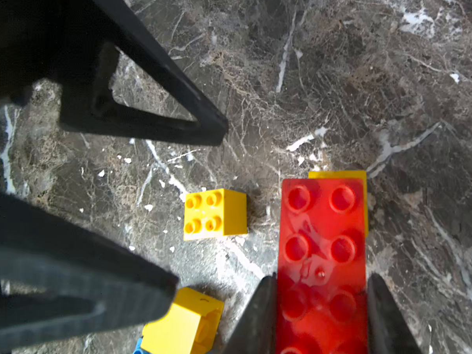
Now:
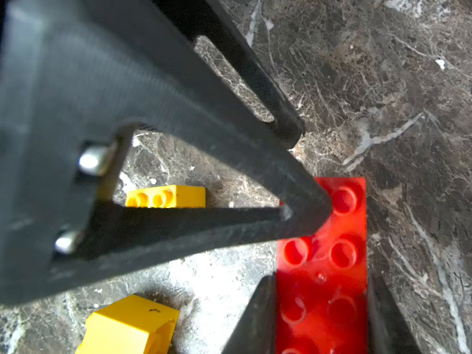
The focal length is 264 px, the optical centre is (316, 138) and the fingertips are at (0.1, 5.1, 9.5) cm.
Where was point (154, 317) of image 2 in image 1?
[204, 305]
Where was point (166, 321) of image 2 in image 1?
[213, 309]
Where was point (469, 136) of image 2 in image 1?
out of view
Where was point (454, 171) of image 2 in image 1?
out of view
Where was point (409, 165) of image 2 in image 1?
[429, 171]
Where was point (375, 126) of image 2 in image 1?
[395, 136]
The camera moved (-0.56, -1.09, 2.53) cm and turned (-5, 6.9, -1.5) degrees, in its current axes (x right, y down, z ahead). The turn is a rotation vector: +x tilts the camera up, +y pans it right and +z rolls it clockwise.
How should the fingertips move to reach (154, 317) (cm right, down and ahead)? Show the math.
In image 1: (204, 305)
Lens distortion: small
Without the rotation = (204, 305) rotated by (5, -6.9, 1.5) degrees = (167, 280)
Disparity in y = 280 - 317 = -37 px
Pixels from centre = 280 - 138 = 142 px
Depth = (focal length * move down - pixels from centre * move ahead) / disparity = (264 * (-1.09) - 142 * 2.53) / (-37) = (-287.76 - 359.26) / (-37) = -647.02 / (-37) = 17.5 cm
Right of the camera: about -10.8 cm
Down from the camera: about 11.1 cm
Offset = (right, down, depth) - fingertips = (-10.8, 11.1, 17.5) - (0.1, 5.1, 9.5) = (-10.9, 6.0, 8.0) cm
Would the fingertips close on that exact spot? no
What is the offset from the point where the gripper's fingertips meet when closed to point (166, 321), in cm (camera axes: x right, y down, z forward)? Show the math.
In image 1: (213, 309)
Lens distortion: small
Without the rotation = (213, 309) rotated by (5, -6.9, 1.5) degrees = (177, 283)
Disparity in y = 283 - 321 = -38 px
Pixels from centre = 283 - 138 = 145 px
Depth = (focal length * move down - pixels from centre * move ahead) / disparity = (264 * (-1.09) - 145 * 2.53) / (-38) = (-287.76 - 366.85) / (-38) = -654.61 / (-38) = 17.2 cm
Right of the camera: about -9.8 cm
Down from the camera: about 11.2 cm
Offset = (right, down, depth) - fingertips = (-9.8, 11.2, 17.2) - (0.1, 5.1, 9.5) = (-9.9, 6.1, 7.7) cm
Would the fingertips close on that exact spot? no
